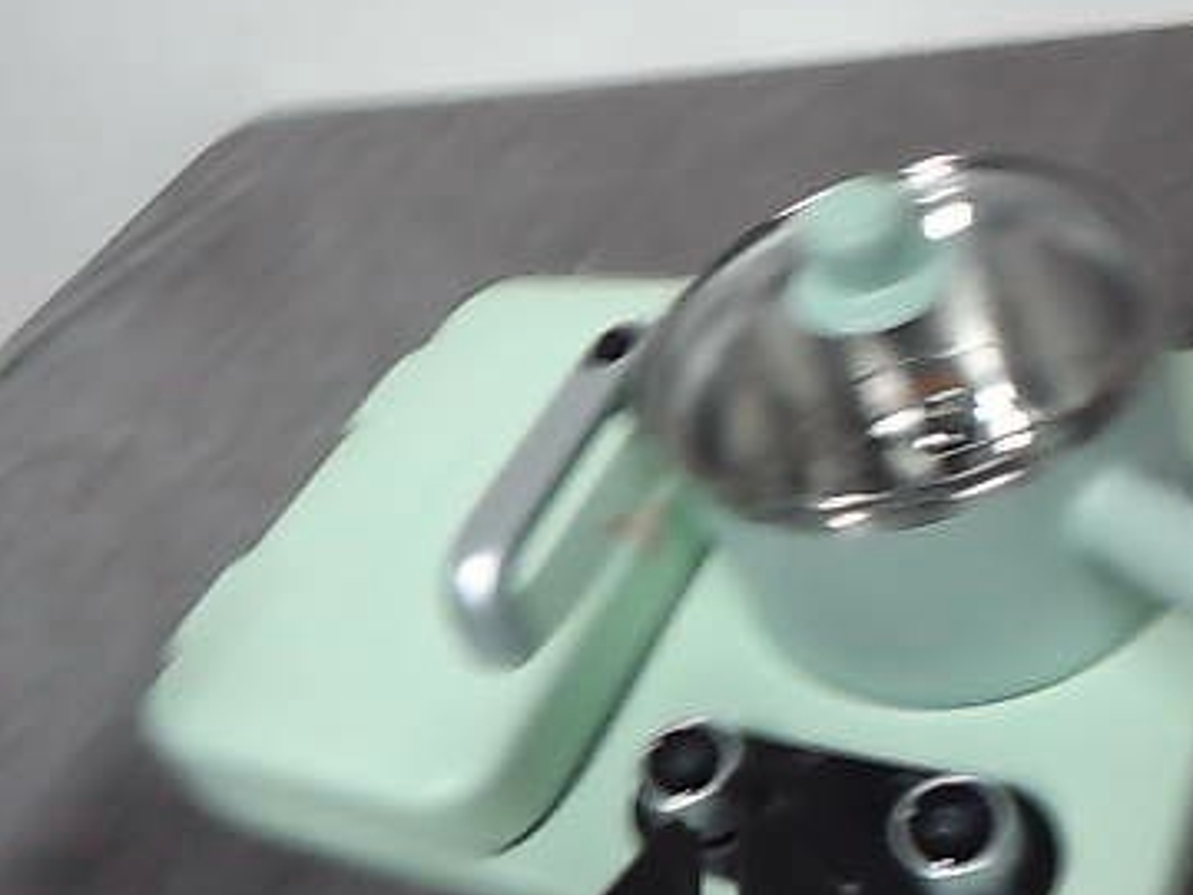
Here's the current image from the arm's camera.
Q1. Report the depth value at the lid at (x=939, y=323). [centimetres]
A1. 43.3 cm, roughly.

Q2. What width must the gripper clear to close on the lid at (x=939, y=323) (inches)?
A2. Around 3.7 in across.

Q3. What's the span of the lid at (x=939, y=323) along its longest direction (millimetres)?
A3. I make the lid at (x=939, y=323) about 150 mm.

